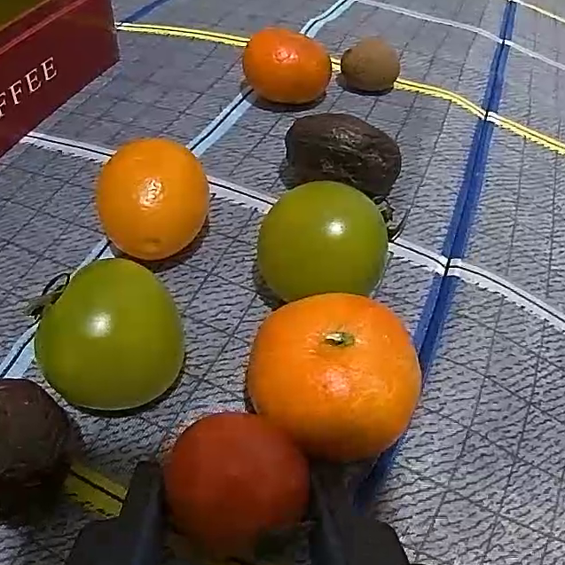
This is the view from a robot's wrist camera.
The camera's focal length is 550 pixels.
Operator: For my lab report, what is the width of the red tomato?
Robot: 29 mm
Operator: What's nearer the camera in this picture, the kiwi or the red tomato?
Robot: the red tomato
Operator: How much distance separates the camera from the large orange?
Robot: 112 mm
